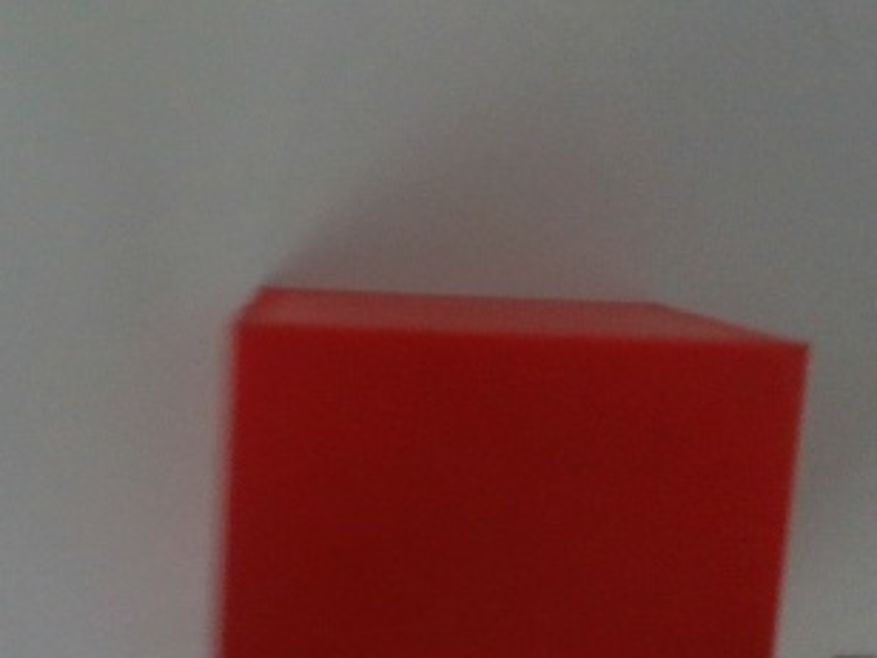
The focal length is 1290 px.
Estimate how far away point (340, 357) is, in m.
0.107
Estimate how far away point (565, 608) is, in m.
0.111
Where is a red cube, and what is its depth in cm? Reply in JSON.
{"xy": [511, 460], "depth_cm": 10.9}
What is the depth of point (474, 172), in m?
0.157
